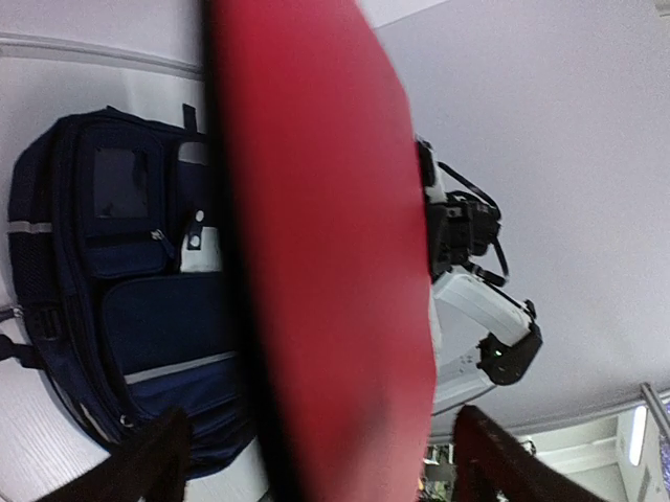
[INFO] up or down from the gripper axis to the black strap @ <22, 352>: Down
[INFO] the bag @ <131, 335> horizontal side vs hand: Left
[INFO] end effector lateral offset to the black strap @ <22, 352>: 0.300 m to the left
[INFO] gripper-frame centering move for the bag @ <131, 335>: 0.201 m to the left, 0.136 m down
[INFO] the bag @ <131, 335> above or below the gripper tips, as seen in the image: Above
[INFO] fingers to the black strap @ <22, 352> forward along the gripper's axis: 0.117 m
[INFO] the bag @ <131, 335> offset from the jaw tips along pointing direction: 0.187 m
